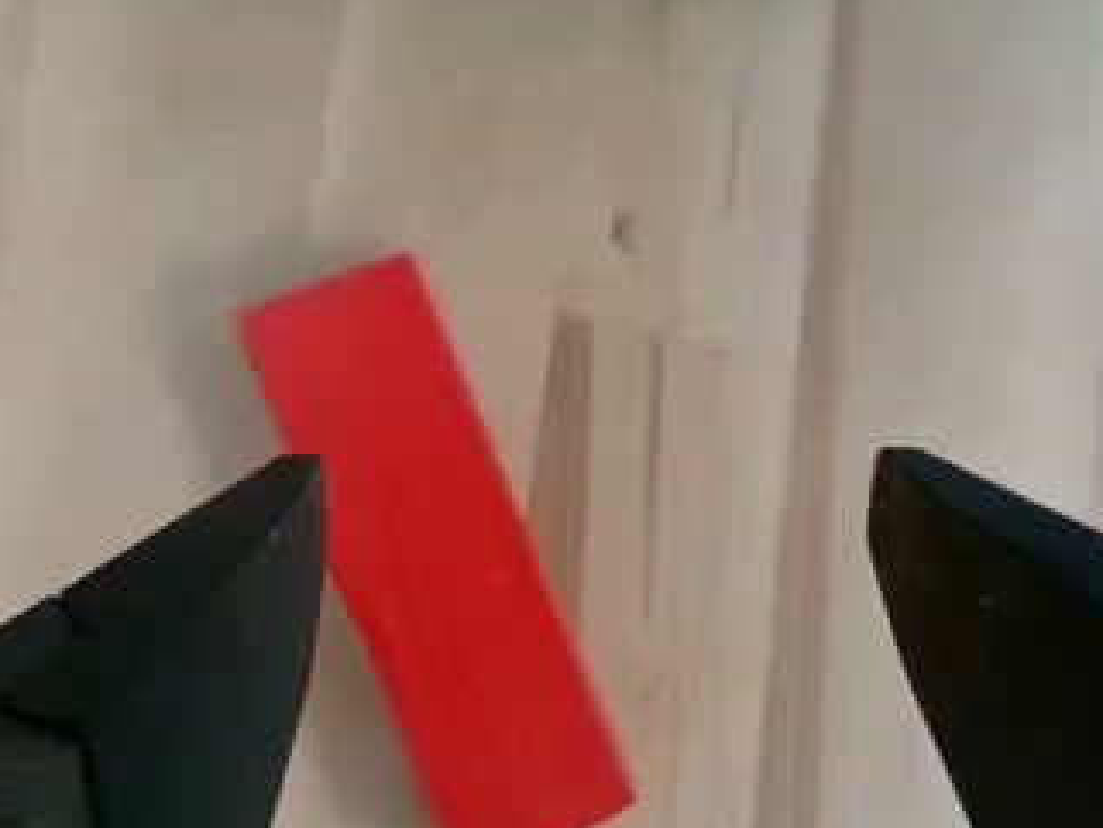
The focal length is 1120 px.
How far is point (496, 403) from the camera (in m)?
0.19
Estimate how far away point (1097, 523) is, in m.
0.20
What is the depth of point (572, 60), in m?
0.20
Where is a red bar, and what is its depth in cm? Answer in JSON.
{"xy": [434, 575], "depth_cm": 16.6}
